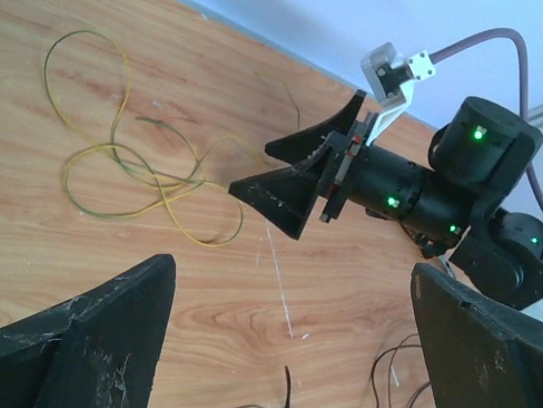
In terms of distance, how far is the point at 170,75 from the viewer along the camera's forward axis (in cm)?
43.0

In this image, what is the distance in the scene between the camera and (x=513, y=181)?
1.080ft

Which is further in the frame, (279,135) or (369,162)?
(279,135)

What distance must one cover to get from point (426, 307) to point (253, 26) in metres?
0.501

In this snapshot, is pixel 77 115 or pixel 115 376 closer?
pixel 115 376

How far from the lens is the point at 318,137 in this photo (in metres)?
0.452

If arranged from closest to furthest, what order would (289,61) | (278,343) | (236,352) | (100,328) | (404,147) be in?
1. (100,328)
2. (236,352)
3. (278,343)
4. (289,61)
5. (404,147)

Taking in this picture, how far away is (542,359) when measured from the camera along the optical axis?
0.224ft

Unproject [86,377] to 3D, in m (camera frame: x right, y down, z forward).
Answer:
(-0.038, 0.035, 0.089)

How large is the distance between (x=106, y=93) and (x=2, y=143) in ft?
0.316

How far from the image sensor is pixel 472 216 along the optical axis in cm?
34.8

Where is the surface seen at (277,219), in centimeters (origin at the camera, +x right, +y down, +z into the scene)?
(0.6, 1.4, 39.0)

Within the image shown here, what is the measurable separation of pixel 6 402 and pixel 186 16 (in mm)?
467

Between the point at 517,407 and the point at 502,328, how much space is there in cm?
1.6

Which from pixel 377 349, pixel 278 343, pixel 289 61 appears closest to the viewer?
pixel 278 343

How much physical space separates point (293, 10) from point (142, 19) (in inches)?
7.65

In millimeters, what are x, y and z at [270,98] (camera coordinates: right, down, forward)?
(0, -125, 522)

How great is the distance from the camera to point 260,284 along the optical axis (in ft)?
1.395

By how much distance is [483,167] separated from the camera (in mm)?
329

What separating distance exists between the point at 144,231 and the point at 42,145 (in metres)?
0.098

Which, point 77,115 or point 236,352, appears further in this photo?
point 236,352

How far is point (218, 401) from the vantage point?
358mm

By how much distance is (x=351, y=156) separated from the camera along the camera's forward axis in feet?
1.171
